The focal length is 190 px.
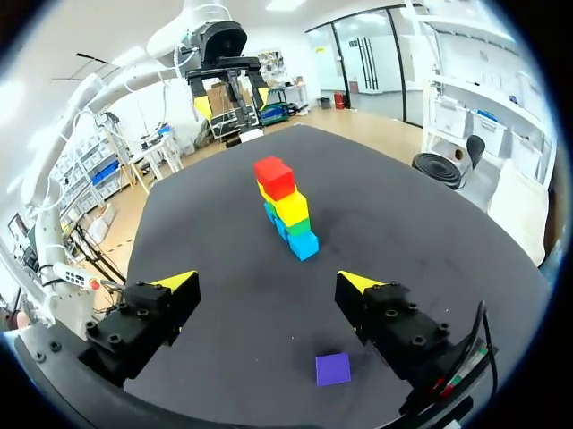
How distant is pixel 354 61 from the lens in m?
2.908

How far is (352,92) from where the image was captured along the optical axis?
140.31 inches

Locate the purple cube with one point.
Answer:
(333, 369)

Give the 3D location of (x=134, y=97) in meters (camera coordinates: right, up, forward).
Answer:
(-3.067, 2.436, 2.773)

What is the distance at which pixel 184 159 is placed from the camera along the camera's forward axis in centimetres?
352.8

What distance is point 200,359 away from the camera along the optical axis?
158 millimetres

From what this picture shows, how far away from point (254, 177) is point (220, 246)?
22.1 centimetres

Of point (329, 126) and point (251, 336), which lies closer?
point (251, 336)

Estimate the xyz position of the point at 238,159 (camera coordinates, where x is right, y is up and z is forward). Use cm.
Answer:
(-11.5, 15.8, 59.2)

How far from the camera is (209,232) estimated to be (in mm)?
341

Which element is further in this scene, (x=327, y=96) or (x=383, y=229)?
(x=327, y=96)

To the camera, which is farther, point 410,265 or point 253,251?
point 253,251

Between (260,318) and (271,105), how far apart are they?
446.7 cm

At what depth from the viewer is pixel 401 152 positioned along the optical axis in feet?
6.223

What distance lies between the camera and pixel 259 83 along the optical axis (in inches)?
10.88

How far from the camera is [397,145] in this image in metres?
2.059

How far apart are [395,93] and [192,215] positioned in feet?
13.170

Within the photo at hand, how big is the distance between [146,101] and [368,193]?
15.050 ft
